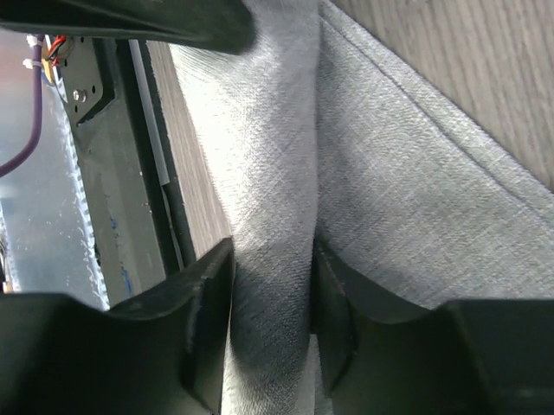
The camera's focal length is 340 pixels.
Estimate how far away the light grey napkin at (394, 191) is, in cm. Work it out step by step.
Physical size ~ 9.5 cm
Edges: (227, 215), (527, 173)
Size in pixels = sqrt((527 - 227)**2 + (215 - 173)**2) = 303 px
Distance from the camera = focal length * physical size / size in pixels = 340 * 9.5 / 303 = 10.7 cm
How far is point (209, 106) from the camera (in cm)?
12.6
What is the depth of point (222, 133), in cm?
12.3
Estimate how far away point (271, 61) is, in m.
0.116
